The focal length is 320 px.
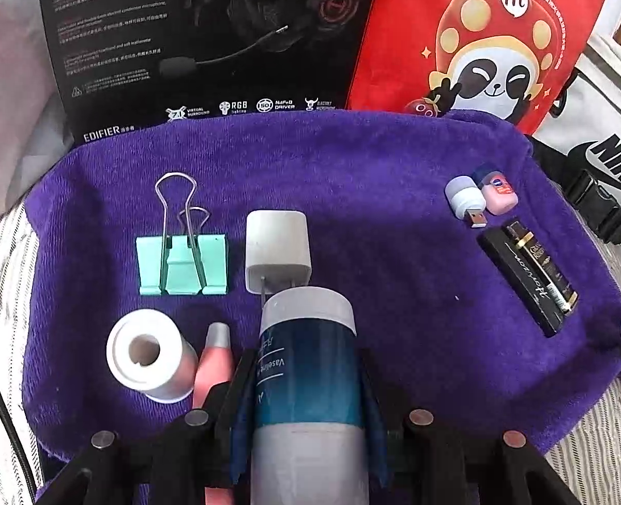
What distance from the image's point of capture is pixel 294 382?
88mm

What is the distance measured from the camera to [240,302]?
13.8 cm

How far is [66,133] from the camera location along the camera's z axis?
6.62 inches

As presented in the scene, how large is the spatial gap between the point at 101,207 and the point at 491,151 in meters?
0.279

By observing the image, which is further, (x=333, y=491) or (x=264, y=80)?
(x=264, y=80)

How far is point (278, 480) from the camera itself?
0.073 m

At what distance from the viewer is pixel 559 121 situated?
0.833 ft

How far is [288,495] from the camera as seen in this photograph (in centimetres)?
7.0

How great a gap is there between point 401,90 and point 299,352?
20.1cm

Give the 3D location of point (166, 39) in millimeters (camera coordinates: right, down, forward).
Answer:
(-85, -131, 145)

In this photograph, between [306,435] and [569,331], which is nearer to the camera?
[306,435]

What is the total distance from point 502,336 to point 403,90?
0.179 meters

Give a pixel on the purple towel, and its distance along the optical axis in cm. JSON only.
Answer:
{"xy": [364, 207], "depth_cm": 18.2}

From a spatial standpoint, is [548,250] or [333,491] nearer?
[333,491]

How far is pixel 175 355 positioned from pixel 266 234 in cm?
6.1

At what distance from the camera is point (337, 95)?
0.220 m

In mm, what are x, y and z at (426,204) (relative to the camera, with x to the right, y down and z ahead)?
(75, -32, 194)

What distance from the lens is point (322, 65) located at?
19.5 centimetres
